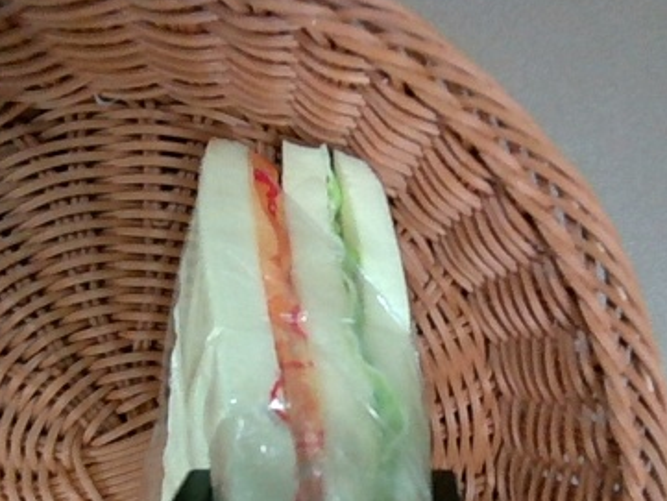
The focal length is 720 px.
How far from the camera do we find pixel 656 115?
0.736 feet

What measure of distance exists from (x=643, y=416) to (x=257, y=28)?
13.7 cm

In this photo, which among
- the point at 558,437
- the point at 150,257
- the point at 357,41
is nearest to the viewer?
the point at 357,41

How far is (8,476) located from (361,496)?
0.461ft

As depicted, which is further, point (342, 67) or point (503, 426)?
point (503, 426)

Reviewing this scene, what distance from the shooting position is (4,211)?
216 millimetres

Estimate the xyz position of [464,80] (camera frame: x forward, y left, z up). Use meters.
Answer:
(0.169, -0.031, 0.040)

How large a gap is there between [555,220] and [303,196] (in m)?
0.06

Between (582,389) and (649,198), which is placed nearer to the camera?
(582,389)

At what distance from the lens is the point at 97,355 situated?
222mm

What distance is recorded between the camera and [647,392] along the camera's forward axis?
17.6cm

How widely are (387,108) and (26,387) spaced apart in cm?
13.7

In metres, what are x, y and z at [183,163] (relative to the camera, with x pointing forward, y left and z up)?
(0.213, 0.043, 0.025)

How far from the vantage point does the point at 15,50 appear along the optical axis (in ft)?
0.62

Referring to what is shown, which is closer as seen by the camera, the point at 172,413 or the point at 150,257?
the point at 172,413

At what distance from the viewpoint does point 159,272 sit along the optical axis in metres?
0.22

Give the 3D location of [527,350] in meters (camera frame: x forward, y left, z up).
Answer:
(0.201, -0.056, -0.029)

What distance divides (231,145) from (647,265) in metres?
0.14

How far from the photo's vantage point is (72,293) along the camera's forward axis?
0.22m

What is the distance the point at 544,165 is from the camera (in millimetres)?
171

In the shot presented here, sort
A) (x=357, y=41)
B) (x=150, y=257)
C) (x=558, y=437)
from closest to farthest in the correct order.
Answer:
(x=357, y=41), (x=558, y=437), (x=150, y=257)

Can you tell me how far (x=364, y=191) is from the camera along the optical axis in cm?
18.2

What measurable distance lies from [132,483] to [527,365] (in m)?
0.13
